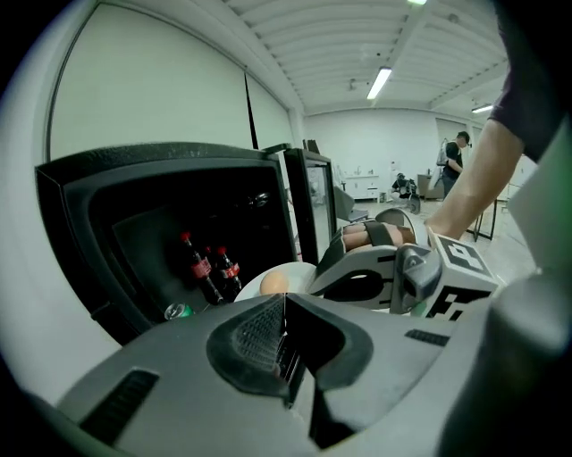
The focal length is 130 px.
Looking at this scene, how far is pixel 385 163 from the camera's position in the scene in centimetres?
299.3

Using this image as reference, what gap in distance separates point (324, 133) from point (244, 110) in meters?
2.867

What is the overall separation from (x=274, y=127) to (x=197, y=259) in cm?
236.4

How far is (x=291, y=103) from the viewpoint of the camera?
2.303 meters

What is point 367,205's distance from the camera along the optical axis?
10.267ft

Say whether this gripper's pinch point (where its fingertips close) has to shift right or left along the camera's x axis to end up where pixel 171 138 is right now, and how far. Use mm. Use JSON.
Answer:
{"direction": "left", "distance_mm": 685}

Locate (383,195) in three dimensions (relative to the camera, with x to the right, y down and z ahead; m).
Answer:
(2.791, -0.907, 3.264)

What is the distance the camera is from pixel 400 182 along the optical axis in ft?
7.800

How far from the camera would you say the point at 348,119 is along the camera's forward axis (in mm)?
2905

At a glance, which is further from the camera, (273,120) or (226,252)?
(273,120)

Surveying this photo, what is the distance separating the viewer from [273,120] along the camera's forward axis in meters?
1.861

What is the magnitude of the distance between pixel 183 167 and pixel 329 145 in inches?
162.53

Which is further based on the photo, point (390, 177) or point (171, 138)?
point (390, 177)

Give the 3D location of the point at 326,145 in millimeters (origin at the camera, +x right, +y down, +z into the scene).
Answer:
(1166, -2318, 3333)

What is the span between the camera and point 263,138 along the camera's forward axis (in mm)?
1587

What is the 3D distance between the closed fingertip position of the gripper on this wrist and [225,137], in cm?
135.4

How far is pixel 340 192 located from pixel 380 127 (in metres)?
3.340

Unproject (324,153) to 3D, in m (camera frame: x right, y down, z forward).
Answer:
(1.124, -2.107, 3.427)

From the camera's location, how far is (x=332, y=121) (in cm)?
305.6

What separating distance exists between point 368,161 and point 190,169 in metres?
4.230

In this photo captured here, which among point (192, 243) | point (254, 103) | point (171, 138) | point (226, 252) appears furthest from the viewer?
point (254, 103)

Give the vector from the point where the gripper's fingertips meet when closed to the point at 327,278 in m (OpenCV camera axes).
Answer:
(0.035, -0.002, 0.019)

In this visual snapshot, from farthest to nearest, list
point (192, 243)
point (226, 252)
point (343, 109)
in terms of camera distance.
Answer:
1. point (343, 109)
2. point (226, 252)
3. point (192, 243)

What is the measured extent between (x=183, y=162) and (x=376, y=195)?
13.677 ft

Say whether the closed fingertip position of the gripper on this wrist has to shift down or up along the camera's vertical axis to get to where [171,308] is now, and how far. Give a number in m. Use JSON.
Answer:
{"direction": "down", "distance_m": 0.131}

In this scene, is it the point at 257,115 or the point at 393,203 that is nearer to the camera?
the point at 257,115

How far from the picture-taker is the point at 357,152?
3.156 metres
